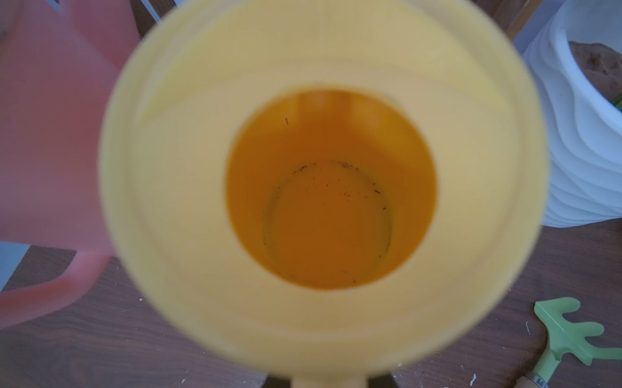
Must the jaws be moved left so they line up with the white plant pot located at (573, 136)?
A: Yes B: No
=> B
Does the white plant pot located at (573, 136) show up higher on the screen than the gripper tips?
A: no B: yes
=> B
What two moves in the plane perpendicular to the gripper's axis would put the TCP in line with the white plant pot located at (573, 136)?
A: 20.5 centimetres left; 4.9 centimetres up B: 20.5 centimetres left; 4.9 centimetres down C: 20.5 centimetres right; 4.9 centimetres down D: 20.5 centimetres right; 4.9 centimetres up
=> D
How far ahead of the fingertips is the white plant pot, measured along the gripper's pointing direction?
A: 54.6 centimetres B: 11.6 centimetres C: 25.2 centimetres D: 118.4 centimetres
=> B
